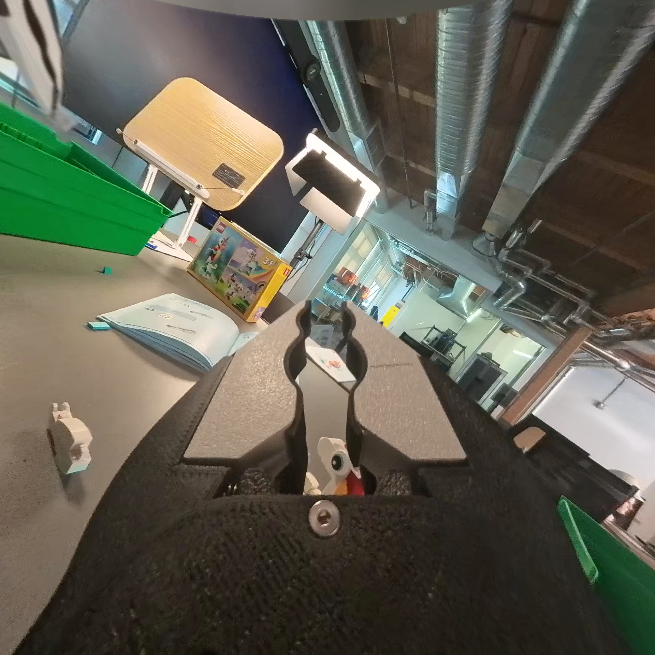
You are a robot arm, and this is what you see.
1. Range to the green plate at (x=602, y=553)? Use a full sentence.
The distance from the camera to the green plate at (x=602, y=553) comes out to 366 mm.
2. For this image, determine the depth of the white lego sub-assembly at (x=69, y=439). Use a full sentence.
Measured from the camera, the white lego sub-assembly at (x=69, y=439) is 144 mm away.
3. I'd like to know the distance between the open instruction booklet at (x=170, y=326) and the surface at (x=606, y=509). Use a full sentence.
distance from the open instruction booklet at (x=170, y=326) to the surface at (x=606, y=509) is roughly 2279 mm
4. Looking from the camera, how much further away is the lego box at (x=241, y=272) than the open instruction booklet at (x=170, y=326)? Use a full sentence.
The lego box at (x=241, y=272) is farther from the camera than the open instruction booklet at (x=170, y=326) by 250 mm.
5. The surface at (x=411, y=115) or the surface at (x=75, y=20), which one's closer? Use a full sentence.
Looking at the surface at (x=75, y=20) and the surface at (x=411, y=115), what sits nearer the lens is the surface at (x=75, y=20).
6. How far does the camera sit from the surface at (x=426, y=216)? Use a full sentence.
In this image, the depth of the surface at (x=426, y=216) is roughly 4629 mm.
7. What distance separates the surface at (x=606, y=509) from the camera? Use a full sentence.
The distance between the lens and the surface at (x=606, y=509) is 1486 mm.
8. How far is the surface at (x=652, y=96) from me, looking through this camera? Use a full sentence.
In camera coordinates, the surface at (x=652, y=96) has a depth of 1947 mm.
